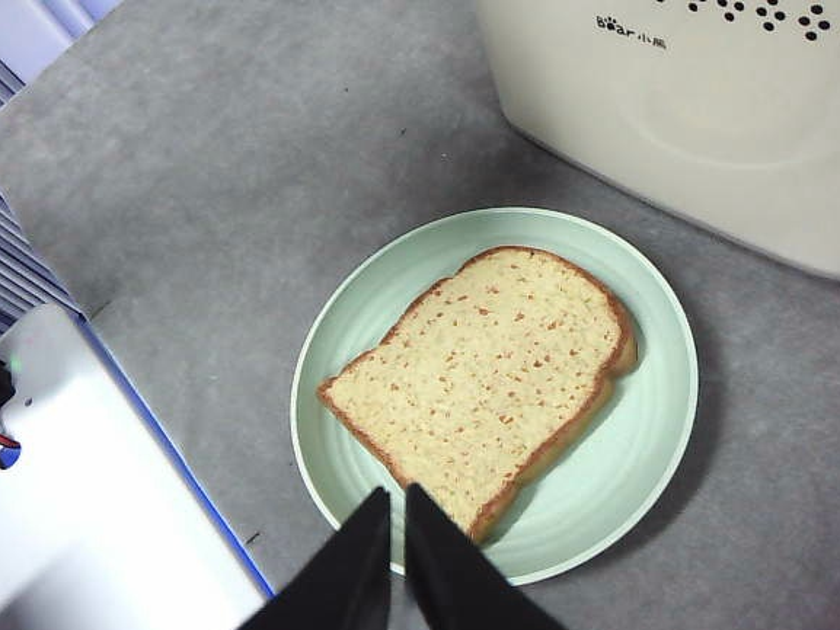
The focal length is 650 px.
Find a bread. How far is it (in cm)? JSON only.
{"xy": [494, 370], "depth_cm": 32.1}
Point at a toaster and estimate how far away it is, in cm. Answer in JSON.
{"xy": [700, 105], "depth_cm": 26.0}
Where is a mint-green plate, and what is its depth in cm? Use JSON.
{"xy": [565, 517], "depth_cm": 30.0}
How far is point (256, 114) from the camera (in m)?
0.518
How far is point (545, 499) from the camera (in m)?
0.307
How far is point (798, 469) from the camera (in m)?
0.279
